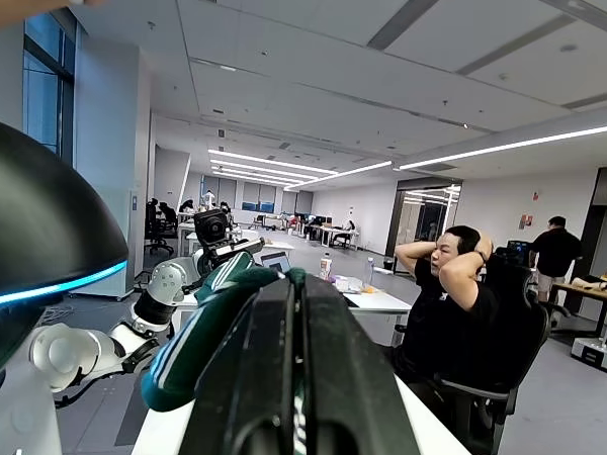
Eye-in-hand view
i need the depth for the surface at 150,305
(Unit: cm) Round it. 49
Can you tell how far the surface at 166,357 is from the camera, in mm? 93
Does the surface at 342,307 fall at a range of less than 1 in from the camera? No
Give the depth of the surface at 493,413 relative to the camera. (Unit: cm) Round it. 97
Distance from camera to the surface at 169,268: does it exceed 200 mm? Yes
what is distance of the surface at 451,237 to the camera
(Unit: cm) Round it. 115
